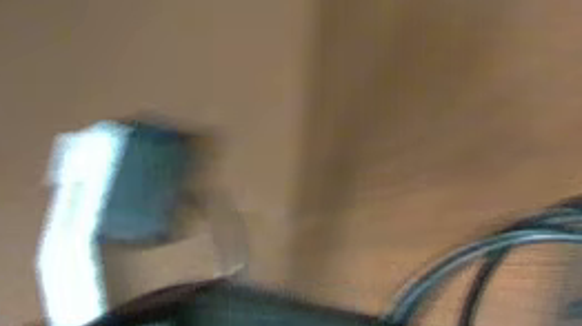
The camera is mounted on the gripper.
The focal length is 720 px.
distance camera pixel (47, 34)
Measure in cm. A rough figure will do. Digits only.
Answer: 95
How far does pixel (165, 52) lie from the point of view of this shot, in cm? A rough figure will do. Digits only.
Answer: 98
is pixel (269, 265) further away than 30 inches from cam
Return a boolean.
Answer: True
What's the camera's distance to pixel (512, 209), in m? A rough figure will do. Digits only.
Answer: 0.49
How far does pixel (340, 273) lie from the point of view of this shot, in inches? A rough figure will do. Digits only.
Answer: 34
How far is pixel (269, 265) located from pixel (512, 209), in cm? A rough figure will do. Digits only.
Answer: 53
